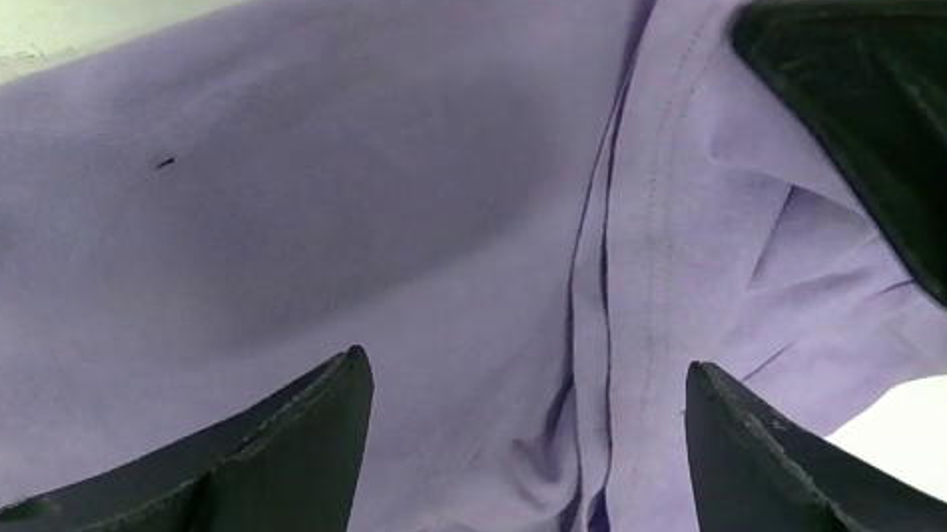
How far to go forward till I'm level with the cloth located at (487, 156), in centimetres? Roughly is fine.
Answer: I'd say 6cm.
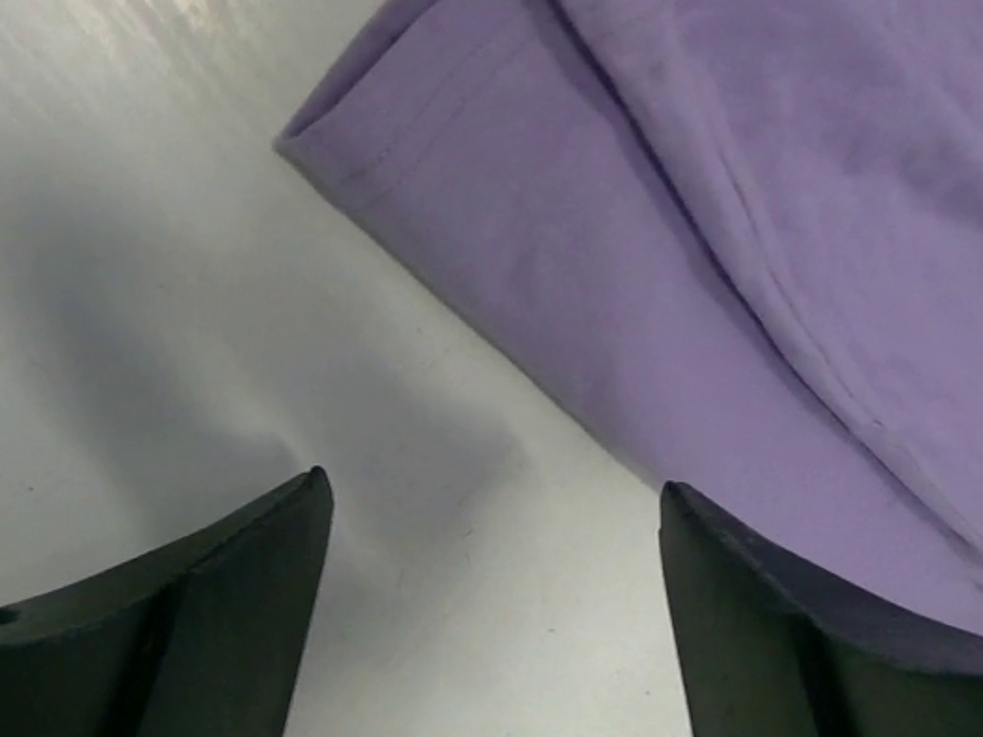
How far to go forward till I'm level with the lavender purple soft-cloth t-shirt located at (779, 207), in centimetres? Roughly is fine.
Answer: I'd say 11cm.
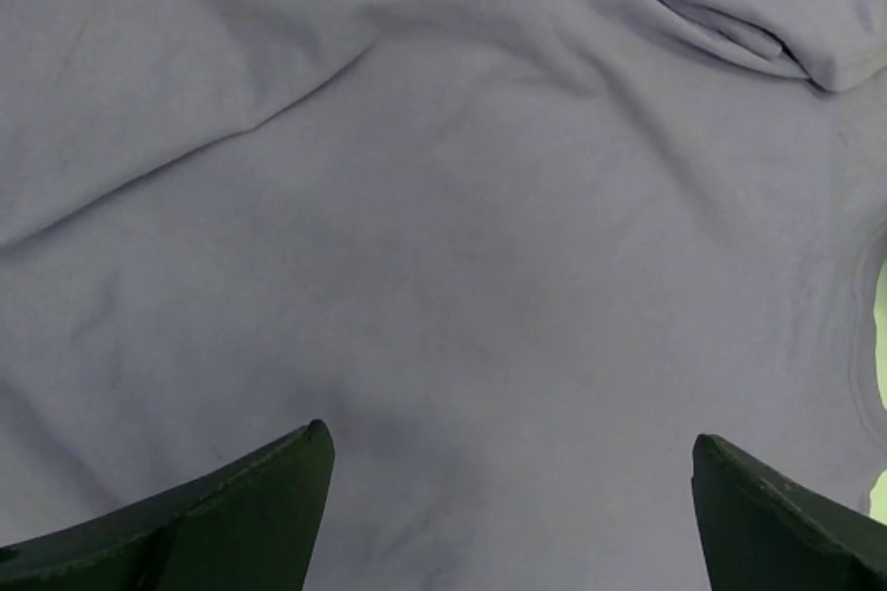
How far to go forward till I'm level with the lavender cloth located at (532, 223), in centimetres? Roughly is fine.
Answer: I'd say 17cm.
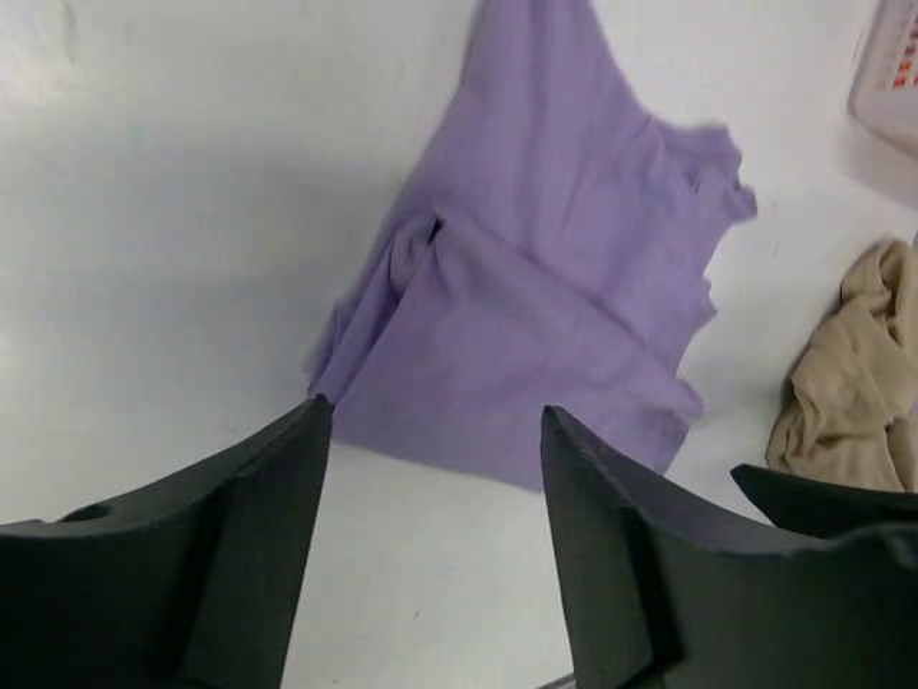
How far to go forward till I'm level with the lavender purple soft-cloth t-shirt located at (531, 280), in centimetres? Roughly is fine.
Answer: I'd say 10cm.
